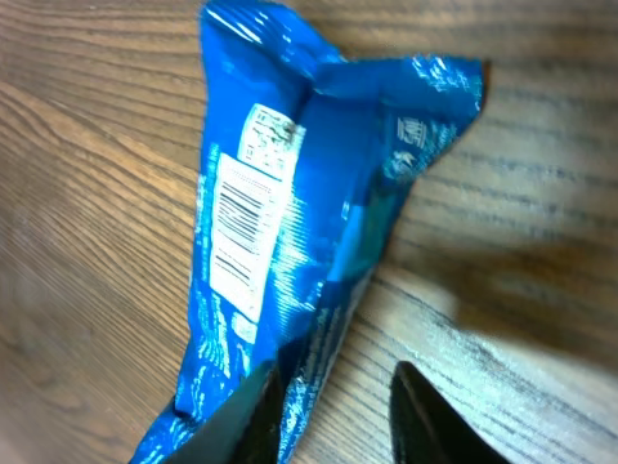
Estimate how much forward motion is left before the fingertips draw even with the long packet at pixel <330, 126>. 2.5 cm
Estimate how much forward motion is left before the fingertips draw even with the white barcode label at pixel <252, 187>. 2.8 cm
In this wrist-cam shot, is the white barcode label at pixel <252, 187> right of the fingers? nope
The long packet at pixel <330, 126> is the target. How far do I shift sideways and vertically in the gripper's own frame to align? 0.1 cm left, then 5.3 cm up
